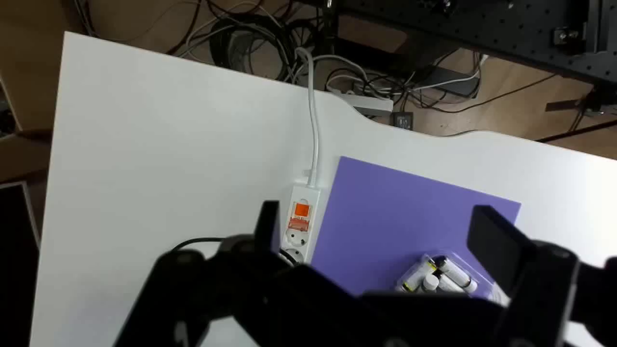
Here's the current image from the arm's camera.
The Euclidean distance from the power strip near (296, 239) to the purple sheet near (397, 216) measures 18.1 cm.
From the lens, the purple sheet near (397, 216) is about 62.3 cm away.
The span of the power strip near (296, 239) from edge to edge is 4.7 cm.
